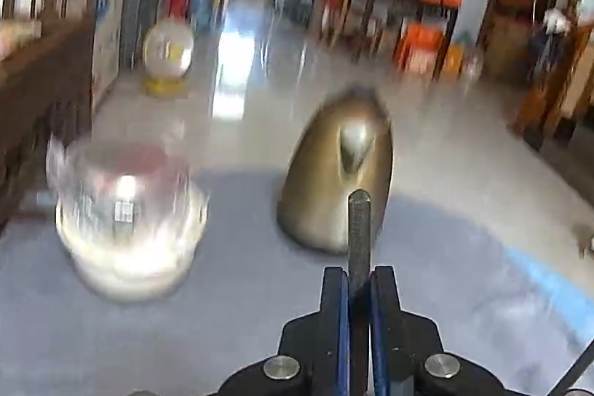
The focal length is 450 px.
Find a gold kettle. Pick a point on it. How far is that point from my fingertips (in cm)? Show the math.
Where the fingertips would meet: at (350, 280), depth ≈ 13.1 cm
Gold kettle: at (345, 143), depth ≈ 57.8 cm
Ahead = object depth - fingertip depth = 57.8 - 13.1 = 44.7 cm
Right of the fingertips ≈ -0.7 cm
Down from the fingertips ≈ -6.2 cm
Distance = sqrt(ahead^2 + right^2 + down^2) = sqrt(44.7^2 + (-0.7)^2 + (-6.2)^2) = 45.1 cm
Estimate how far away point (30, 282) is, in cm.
42.9
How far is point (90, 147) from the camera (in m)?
0.446
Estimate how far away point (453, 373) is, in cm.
7.3
